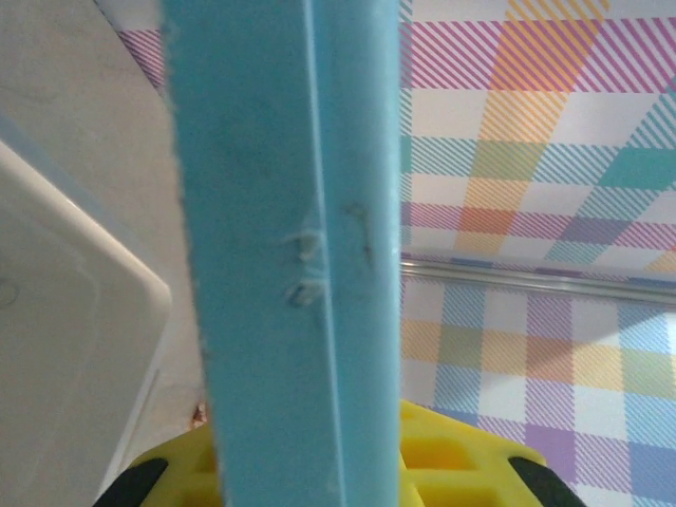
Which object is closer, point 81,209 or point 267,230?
point 267,230

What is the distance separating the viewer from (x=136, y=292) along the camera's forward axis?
36.9 cm

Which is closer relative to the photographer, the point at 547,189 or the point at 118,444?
the point at 118,444

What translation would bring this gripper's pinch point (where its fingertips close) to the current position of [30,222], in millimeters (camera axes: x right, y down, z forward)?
(-210, -58, 192)

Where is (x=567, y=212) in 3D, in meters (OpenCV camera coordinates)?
(0.379, -0.068, 0.661)

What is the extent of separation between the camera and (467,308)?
90.8cm

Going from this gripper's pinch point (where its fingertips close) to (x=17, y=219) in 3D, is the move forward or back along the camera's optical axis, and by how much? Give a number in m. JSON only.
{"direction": "forward", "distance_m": 0.190}

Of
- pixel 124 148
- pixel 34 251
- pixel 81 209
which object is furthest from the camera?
pixel 124 148

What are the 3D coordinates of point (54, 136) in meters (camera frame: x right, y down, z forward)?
(-0.281, -0.120, 0.415)

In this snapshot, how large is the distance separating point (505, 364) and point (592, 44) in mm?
629

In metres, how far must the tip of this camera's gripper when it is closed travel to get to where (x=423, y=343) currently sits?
0.840

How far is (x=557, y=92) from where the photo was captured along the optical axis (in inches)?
18.09

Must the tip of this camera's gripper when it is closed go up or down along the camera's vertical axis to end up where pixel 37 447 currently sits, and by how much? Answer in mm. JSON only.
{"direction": "down", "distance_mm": 102}

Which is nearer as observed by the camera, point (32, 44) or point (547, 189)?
point (32, 44)

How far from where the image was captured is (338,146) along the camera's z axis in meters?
0.045

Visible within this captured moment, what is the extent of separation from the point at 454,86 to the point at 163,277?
0.382 metres

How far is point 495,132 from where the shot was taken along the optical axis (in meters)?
0.535

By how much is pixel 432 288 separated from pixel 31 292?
760 mm

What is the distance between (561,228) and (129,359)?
68.2 centimetres

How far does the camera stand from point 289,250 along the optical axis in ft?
0.148

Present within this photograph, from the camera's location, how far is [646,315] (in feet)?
2.752

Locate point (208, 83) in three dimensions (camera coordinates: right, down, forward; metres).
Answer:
(-0.013, -0.018, 0.042)

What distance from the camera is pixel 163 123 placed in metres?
0.579

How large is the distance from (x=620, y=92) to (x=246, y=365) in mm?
544

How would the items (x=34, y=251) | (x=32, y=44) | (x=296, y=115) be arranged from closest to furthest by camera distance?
(x=296, y=115), (x=34, y=251), (x=32, y=44)

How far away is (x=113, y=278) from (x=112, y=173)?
0.194 meters

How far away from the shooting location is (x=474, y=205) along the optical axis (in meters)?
0.700
